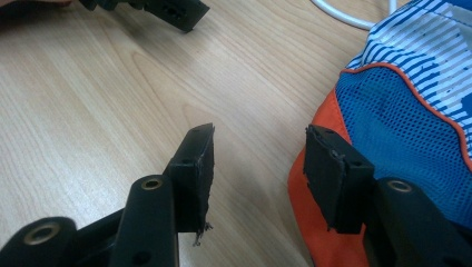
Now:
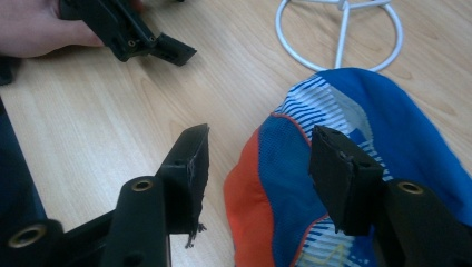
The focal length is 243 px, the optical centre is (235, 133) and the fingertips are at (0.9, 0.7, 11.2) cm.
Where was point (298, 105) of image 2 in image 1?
[392, 49]
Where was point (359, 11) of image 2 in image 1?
out of view
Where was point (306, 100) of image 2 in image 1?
[400, 42]
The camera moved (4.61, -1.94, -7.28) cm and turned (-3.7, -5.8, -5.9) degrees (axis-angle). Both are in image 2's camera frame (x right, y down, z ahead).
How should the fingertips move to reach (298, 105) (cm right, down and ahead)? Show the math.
Match in image 1: (392, 49)
Lens distortion: small
With the camera's turn undone = (392, 49) rotated by (3.7, 5.8, 5.9) degrees = (444, 43)
Disparity in x = 444 − 298 = 146 px
Pixels from centre = 444 − 235 = 209 px
Depth = (focal length × move right − pixels from centre × move ahead) ÷ disparity = (243 × 4.61 − 209 × (-7.28)) ÷ 146 = (1120.23 − (-1521.52)) ÷ 146 = 2641.75 ÷ 146 = 18.1 cm
Right of the camera = (x − centre x) × depth ÷ focal length = (298 − 235) × 18.1 ÷ 243 = 4.7 cm
Down from the camera = (y − centre y) × depth ÷ focal length = (105 − 133) × 18.1 ÷ 243 = -2.1 cm
From the fingertips = (right, down, depth) − fingertips = (4.7, -2.1, 18.1) − (0.9, 0.7, 11.2) = (3.8, -2.8, 6.9) cm
Between the fingers? no
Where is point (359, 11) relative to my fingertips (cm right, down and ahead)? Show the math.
Match in image 1: out of view, so can't triangulate
Depth ≈ 27.6 cm
Right of the camera ≈ 14.2 cm
Down from the camera ≈ -14.0 cm
From the fingertips = (right, down, depth) − fingertips = (14.2, -14.0, 27.6) − (0.9, 0.7, 11.2) = (13.3, -14.7, 16.4) cm
Between the fingers? no
